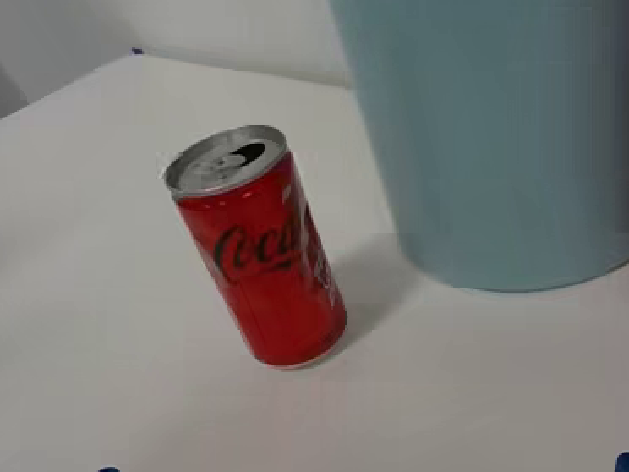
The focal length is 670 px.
Guess the length of the can at (259, 246).
Options: 0.055 metres | 0.027 metres | 0.112 metres | 0.231 metres
0.112 metres
Quick one: depth of the can at (259, 246)?
Options: 0.272 metres | 0.132 metres | 0.561 metres
0.272 metres
How wide is the can at (259, 246), so I know how far to open the claw?
Options: 0.027 metres | 0.093 metres | 0.015 metres | 0.050 metres
0.050 metres
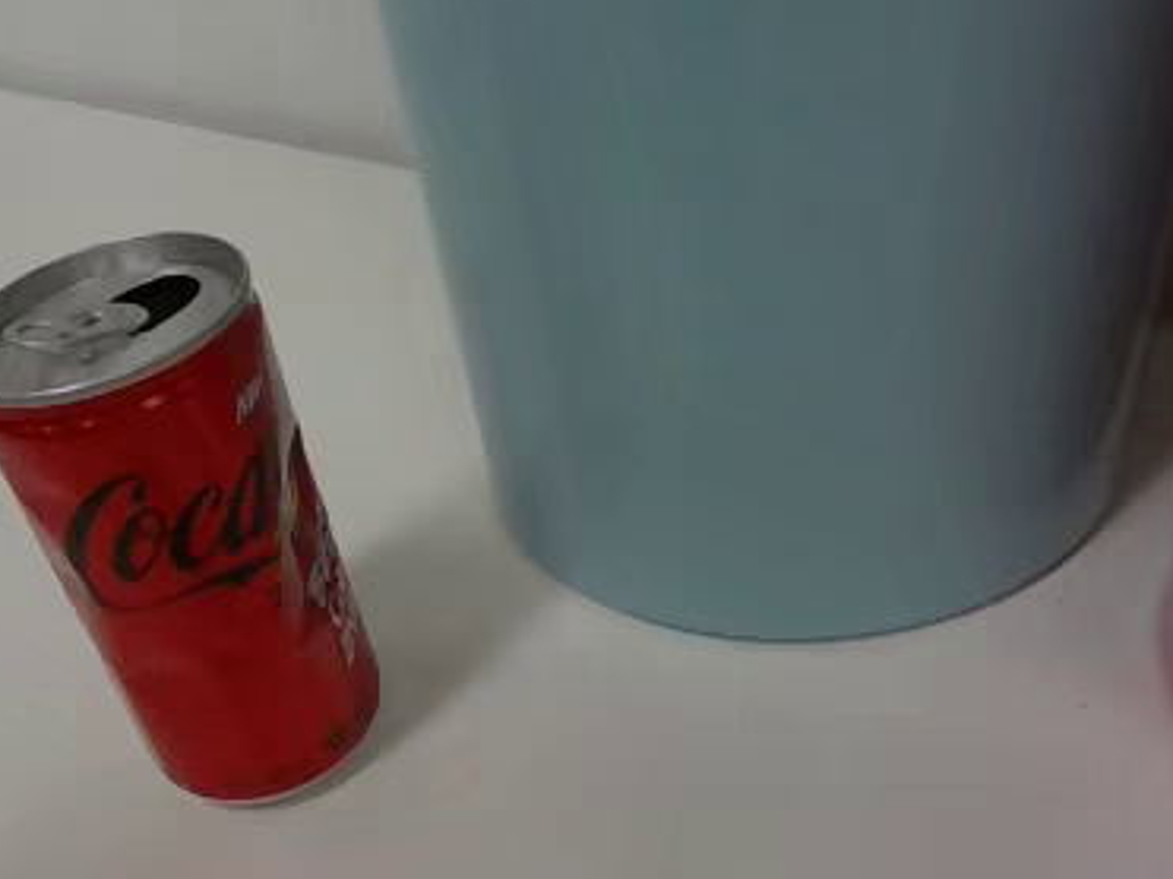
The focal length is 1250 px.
Quick one: depth of the can at (178, 526)?
Options: 0.208 metres | 0.048 metres | 0.100 metres | 0.023 metres
0.208 metres
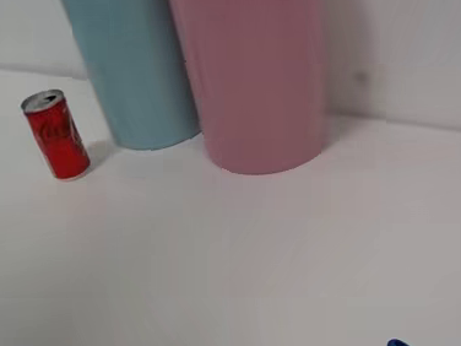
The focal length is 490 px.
Quick one: depth of the can at (57, 134)?
Options: 0.573 metres | 0.395 metres | 0.831 metres | 0.273 metres
0.573 metres
